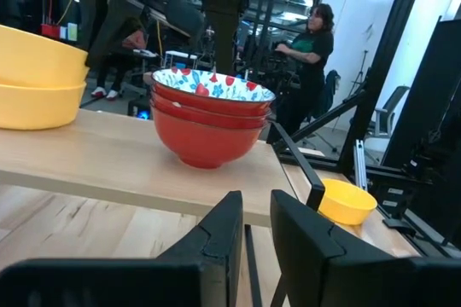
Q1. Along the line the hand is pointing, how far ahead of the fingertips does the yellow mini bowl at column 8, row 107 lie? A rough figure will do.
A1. 15 cm from the fingertips.

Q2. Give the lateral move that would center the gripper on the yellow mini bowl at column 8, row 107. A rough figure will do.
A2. I'd say 21 cm to the left.

